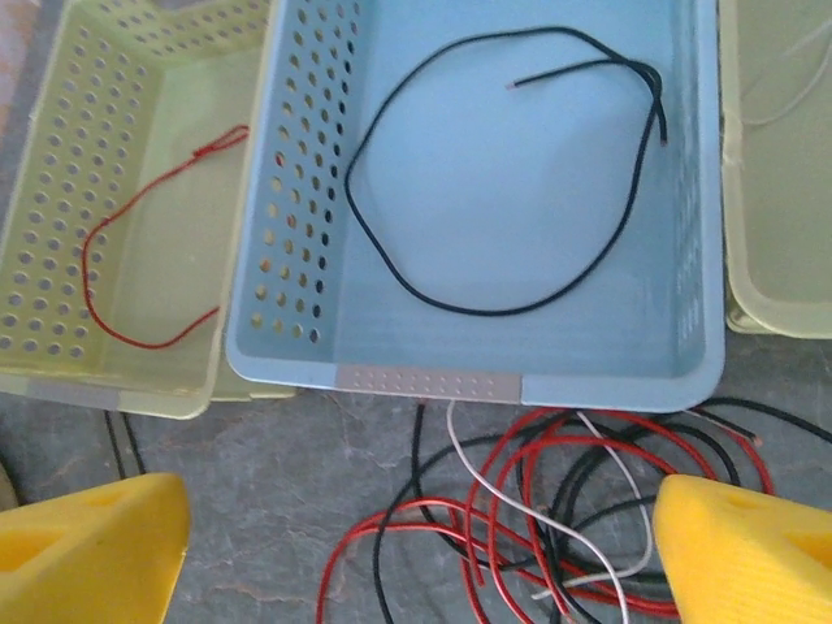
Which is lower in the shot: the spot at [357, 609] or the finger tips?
the spot at [357, 609]
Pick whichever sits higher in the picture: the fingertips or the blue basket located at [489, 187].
the blue basket located at [489, 187]
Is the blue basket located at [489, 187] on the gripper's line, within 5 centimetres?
yes
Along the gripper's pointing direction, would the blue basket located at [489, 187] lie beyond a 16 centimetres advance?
yes
